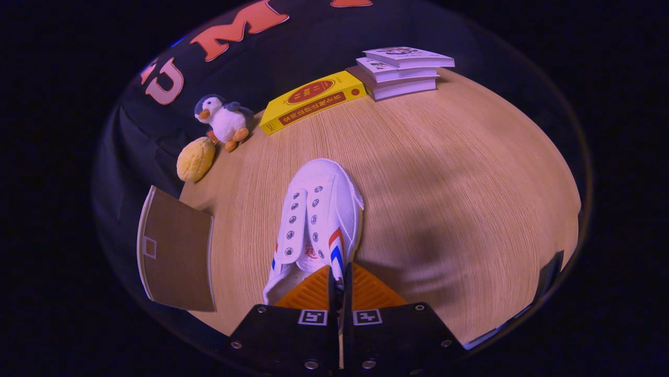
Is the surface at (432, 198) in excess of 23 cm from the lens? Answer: nope
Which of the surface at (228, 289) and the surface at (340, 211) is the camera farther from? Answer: surface at (228, 289)
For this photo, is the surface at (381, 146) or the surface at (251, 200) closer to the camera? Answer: surface at (381, 146)
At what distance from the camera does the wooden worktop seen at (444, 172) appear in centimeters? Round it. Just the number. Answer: 19
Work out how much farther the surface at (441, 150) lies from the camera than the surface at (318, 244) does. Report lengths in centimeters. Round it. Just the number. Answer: 6
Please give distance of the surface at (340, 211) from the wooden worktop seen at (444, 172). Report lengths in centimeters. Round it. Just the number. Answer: 15
